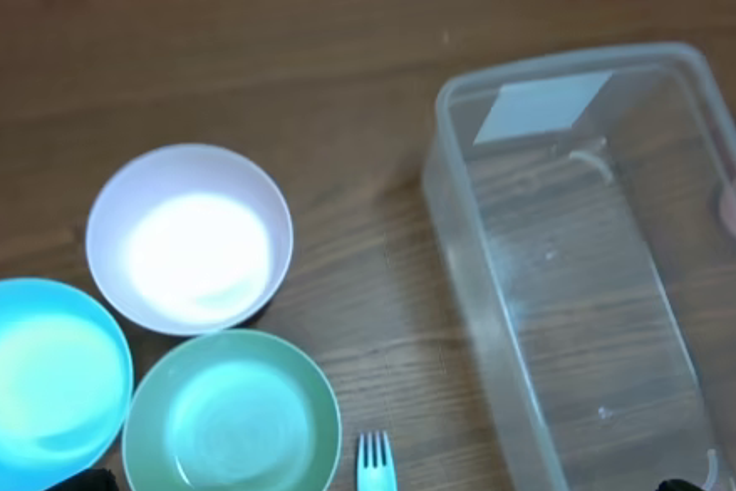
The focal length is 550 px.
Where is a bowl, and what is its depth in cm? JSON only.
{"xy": [233, 429], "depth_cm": 34.7}
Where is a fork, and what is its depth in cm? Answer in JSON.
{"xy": [378, 486], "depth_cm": 34.9}
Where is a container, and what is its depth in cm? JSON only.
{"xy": [658, 369], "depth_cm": 40.4}
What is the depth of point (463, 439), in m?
0.371
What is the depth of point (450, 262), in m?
0.392
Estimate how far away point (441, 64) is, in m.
0.435
